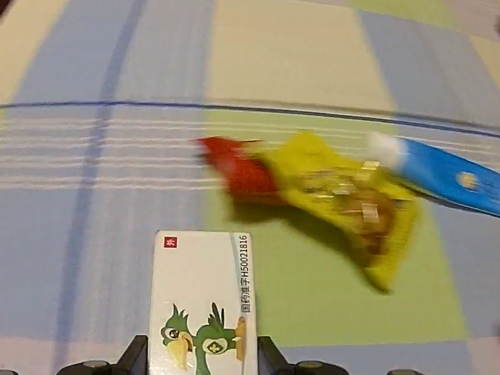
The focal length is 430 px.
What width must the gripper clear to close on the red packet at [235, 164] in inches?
0.9 inches
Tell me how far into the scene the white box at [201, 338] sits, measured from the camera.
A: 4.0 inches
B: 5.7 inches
B
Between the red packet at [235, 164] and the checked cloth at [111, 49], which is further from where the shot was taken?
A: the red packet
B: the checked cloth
B
